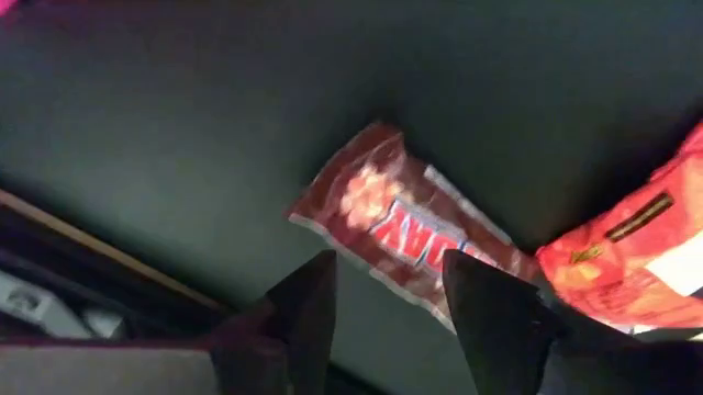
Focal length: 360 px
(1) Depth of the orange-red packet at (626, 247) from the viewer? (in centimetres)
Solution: 11.5 centimetres
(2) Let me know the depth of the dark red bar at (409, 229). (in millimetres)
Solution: 117 millimetres
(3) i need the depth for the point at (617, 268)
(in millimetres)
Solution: 119 millimetres
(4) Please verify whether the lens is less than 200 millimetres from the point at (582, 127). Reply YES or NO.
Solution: YES
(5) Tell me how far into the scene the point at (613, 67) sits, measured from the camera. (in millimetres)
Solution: 107 millimetres
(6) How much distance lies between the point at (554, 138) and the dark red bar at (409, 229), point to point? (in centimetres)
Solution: 5.9 centimetres
